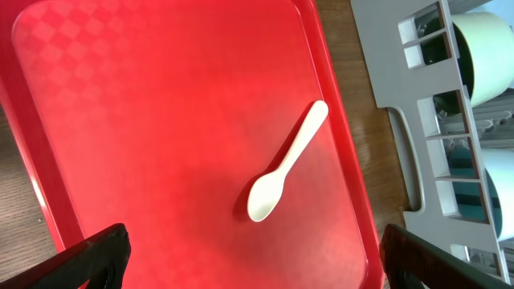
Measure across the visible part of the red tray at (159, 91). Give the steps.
Physical size ≈ 31.0 cm
Edge pixels: (18, 144), (352, 144)
Size in pixels = 352 − 18 = 334 px
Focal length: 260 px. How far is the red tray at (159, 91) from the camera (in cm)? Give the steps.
Depth = focal length × physical size ÷ size in pixels = 260 × 31.0 ÷ 334 = 24.1 cm
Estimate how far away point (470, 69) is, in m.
0.259
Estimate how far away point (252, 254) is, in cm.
26.3
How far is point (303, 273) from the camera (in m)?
0.288
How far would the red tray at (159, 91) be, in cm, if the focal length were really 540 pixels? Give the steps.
Depth = focal length × physical size ÷ size in pixels = 540 × 31.0 ÷ 334 = 50.1 cm
